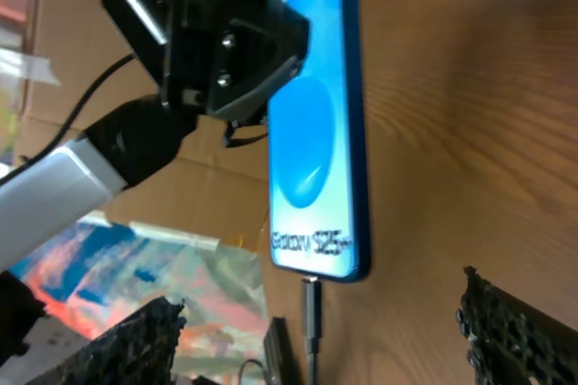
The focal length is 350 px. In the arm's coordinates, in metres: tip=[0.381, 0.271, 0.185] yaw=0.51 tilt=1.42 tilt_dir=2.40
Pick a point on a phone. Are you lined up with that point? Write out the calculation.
Phone: pixel (316, 119)
Going straight down, the gripper lands: right of the image
Error right in the image ~ 0.018 m, after correcting for the viewing angle (in raw pixels, the point is left of the landing spot)
Error up in the image ~ 0.069 m
Image right, in the arm's axes = (cos(yaw), sin(yaw)) = (cos(0.51), sin(0.51)) = (0.873, 0.488)
Image up, in the arm's axes = (-sin(yaw), cos(yaw)) = (-0.488, 0.873)
Move = error right * image right + error up * image up = 0.018 * (0.873, 0.488) + 0.069 * (-0.488, 0.873) = (-0.018, 0.069) m
Goal = tip + move = (0.381, 0.271) + (-0.018, 0.069) = (0.363, 0.340) m
Distance to move = sqrt((-0.018)**2 + 0.069**2) = 0.071 m
Lined up (within 0.02 m)? 0.071 >= 0.02, so no
